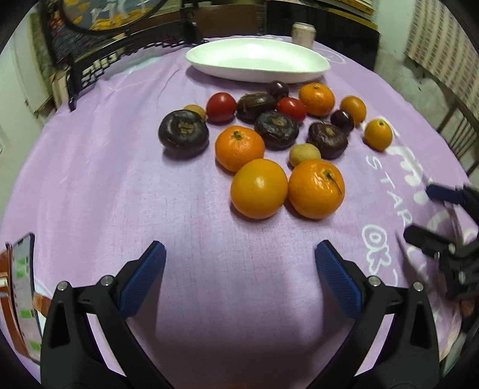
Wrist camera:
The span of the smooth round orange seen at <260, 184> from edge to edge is 0.033m.
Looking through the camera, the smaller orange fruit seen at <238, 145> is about 0.129m away.
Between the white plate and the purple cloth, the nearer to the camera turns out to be the purple cloth.
